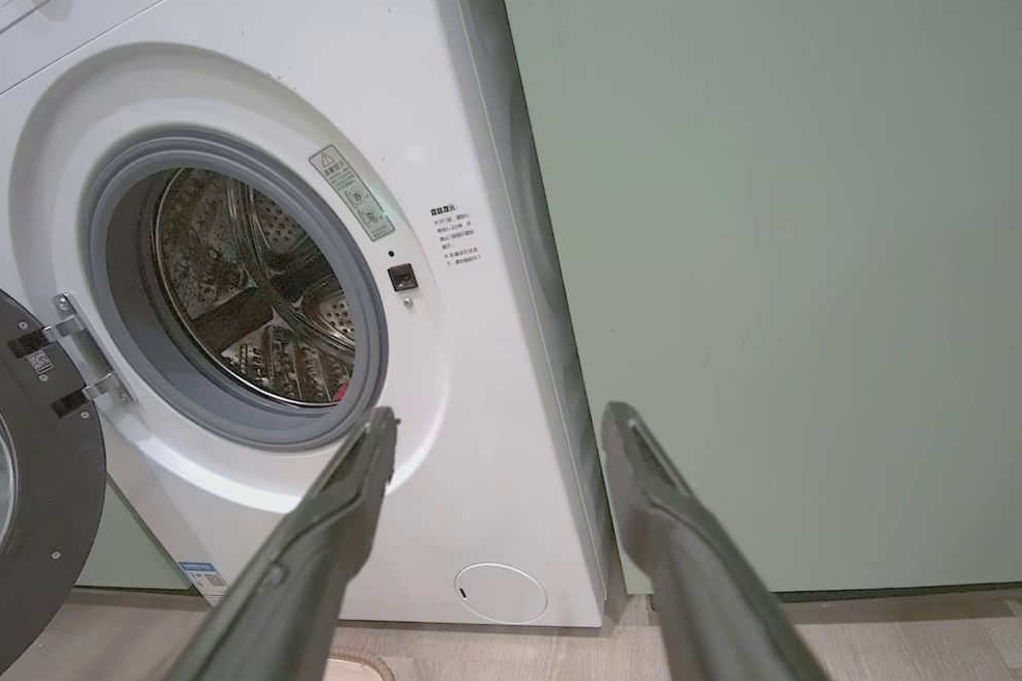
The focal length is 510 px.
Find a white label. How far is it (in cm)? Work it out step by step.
Location: (332, 165)
Opposite edges: (320, 150), (386, 235)
Apparent span = √((386 − 320)² + (235 − 150)²) = 108 px
True span ≈ 8.4 cm
Depth = focal length × true span ÷ apparent span = 510 × 8.4 ÷ 108 = 39.7 cm
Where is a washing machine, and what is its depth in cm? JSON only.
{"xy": [217, 149], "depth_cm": 41.9}
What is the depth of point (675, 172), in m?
0.356
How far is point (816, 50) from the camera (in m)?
0.310
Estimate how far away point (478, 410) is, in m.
0.477
